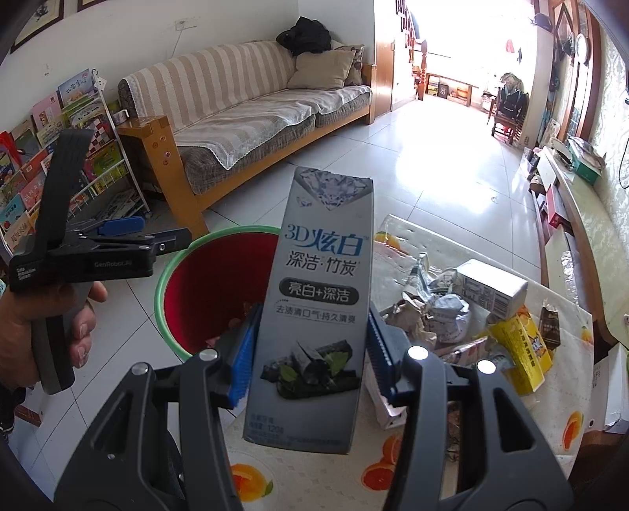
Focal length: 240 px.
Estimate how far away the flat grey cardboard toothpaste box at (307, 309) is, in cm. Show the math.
True size: about 4.4 cm
Edge pixels: (264, 304), (367, 318)
Size in pixels = sqrt((367 - 264)^2 + (318 - 304)^2) = 104 px
Depth = focal length * true size / size in pixels = 240 * 4.4 / 104 = 10.2 cm
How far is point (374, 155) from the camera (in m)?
1.557
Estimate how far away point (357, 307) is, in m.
0.100
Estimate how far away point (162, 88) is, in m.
0.935
